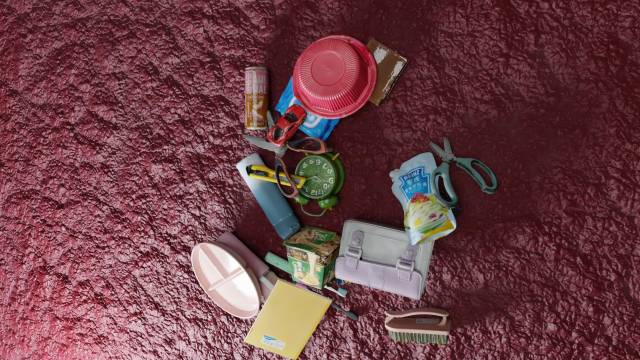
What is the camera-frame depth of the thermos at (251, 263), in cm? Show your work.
Edge pixels: (224, 232), (271, 290)
True size parallel to the image plane ≈ 18.7 cm
Size in pixels = sqrt((271 - 224)^2 + (290 - 232)^2) = 75 px
Focal length ≈ 460 px
Depth = focal length * true size / size in pixels = 460 * 18.7 / 75 = 114.7 cm
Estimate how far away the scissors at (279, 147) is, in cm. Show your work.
Edge pixels: (254, 136), (292, 198)
True size parallel to the image plane ≈ 16.6 cm
Size in pixels = sqrt((292 - 254)^2 + (198 - 136)^2) = 73 px
Depth = focal length * true size / size in pixels = 460 * 16.6 / 73 = 104.6 cm
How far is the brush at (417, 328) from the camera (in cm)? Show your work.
Edge pixels: (384, 323), (450, 328)
True size parallel to the image plane ≈ 15.0 cm
Size in pixels = sqrt((450 - 384)^2 + (328 - 323)^2) = 66 px
Depth = focal length * true size / size in pixels = 460 * 15.0 / 66 = 104.5 cm
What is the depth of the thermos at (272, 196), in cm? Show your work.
Edge pixels: (245, 157), (292, 234)
True size parallel to the image plane ≈ 22.3 cm
Size in pixels = sqrt((292 - 245)^2 + (234 - 157)^2) = 90 px
Depth = focal length * true size / size in pixels = 460 * 22.3 / 90 = 114.0 cm
